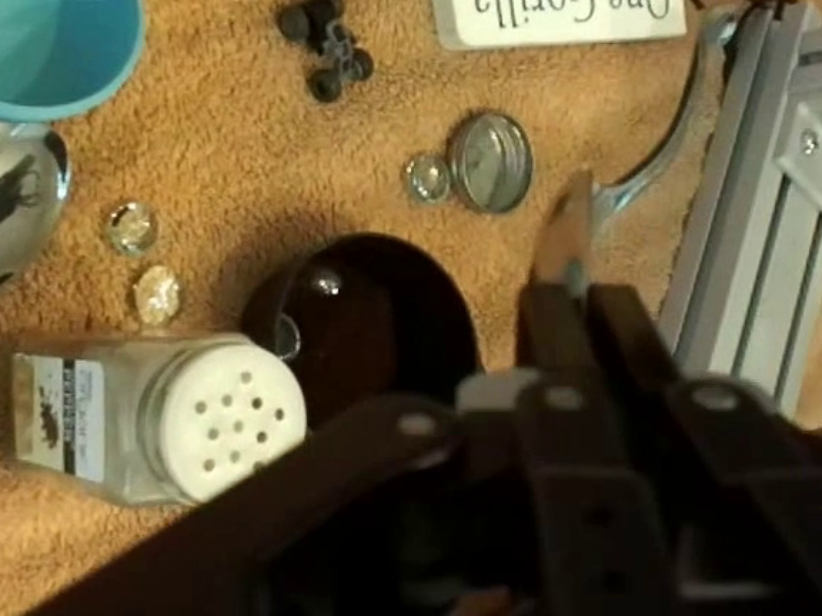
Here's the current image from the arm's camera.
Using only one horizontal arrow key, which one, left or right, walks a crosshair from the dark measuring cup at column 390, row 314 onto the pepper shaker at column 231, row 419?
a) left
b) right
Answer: a) left
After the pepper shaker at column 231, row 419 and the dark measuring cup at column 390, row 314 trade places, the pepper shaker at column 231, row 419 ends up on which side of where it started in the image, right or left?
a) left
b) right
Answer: b) right
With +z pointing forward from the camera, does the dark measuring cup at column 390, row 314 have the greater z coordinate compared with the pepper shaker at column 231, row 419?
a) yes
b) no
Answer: a) yes
